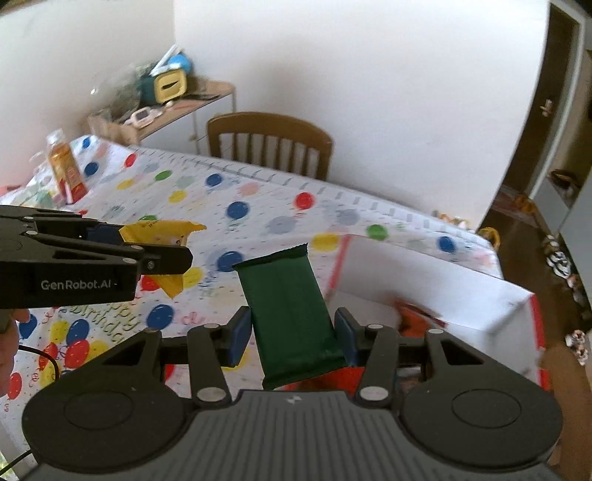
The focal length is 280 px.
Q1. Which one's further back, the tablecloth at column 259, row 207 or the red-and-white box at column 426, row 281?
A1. The tablecloth, it's more distant.

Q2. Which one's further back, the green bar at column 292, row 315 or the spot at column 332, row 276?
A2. The spot at column 332, row 276, it's more distant.

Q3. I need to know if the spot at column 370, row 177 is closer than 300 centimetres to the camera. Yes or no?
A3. yes

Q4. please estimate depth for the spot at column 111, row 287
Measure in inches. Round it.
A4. It's roughly 4 inches from the lens.

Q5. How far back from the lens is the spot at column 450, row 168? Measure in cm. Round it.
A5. The spot at column 450, row 168 sits about 101 centimetres away.

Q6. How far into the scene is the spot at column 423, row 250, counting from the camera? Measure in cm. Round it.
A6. Close to 45 centimetres.

